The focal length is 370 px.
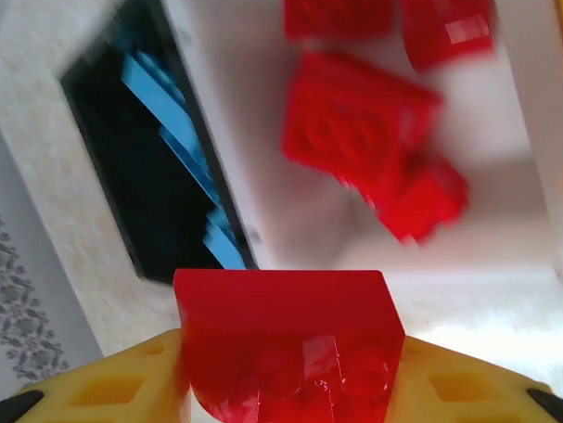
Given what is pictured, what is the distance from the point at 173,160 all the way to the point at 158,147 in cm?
1.4

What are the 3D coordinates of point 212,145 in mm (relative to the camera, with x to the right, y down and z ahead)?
(-31, -29, 162)

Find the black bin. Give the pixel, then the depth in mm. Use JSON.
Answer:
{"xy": [112, 163], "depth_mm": 239}

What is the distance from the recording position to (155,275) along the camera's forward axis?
25.2 cm

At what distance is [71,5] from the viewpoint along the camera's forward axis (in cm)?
33.5

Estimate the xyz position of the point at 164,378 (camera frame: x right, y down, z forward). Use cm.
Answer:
(-2.3, 3.2, 7.0)

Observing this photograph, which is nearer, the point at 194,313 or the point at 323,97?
the point at 194,313

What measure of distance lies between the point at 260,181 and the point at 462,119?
9.7cm

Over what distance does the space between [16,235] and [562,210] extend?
2.363 feet

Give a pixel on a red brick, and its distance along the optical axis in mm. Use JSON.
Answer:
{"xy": [289, 330], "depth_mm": 70}

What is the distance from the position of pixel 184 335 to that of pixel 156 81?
17.0cm

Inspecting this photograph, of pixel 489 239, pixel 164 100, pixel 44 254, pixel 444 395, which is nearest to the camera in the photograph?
pixel 444 395

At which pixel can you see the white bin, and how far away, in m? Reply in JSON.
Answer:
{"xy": [262, 191], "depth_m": 0.165}

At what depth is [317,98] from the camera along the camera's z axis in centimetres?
15.4

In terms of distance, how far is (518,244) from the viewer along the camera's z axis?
171 mm

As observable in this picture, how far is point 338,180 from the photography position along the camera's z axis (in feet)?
0.690

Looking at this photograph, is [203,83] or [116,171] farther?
[116,171]

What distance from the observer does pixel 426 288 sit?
0.682 ft

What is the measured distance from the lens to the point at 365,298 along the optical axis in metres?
0.077

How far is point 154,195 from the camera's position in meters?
0.259
